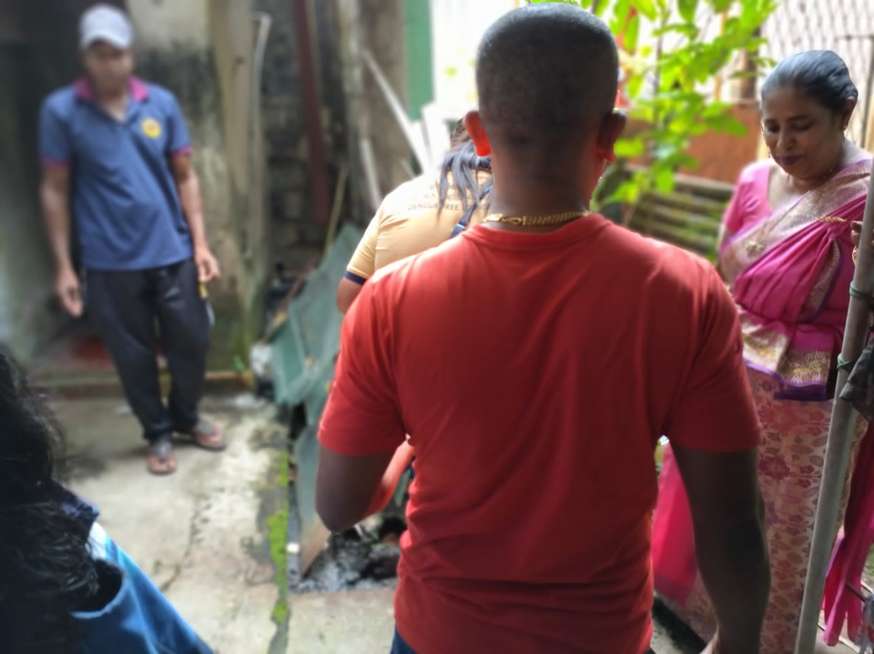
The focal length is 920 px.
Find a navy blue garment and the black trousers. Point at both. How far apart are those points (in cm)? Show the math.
Navy blue garment: pixel (120, 174), depth ≈ 327.4 cm
Black trousers: pixel (141, 333), depth ≈ 343.7 cm
Difference in the image plane ≈ 56.4 cm
Depth difference = 343.7 − 327.4 = 16.3 cm
Distance = √(difference in the image plane² + depth difference²) = √(56.4² + 16.3²) = 58.7 cm
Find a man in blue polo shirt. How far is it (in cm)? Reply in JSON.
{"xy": [130, 231], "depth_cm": 330.8}
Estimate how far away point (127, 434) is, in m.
3.820
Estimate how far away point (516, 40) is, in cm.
155.7
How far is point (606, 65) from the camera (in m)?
1.567
